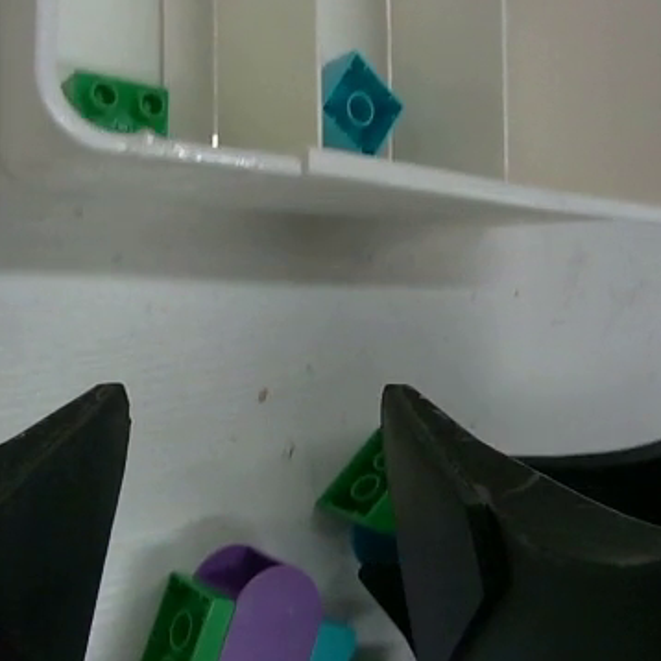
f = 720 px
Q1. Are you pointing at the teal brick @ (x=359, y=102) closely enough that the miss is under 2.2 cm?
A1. no

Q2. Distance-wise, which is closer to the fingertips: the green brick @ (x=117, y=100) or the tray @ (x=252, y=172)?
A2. tray

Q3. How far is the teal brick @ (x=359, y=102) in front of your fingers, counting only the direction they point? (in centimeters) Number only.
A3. 16.0

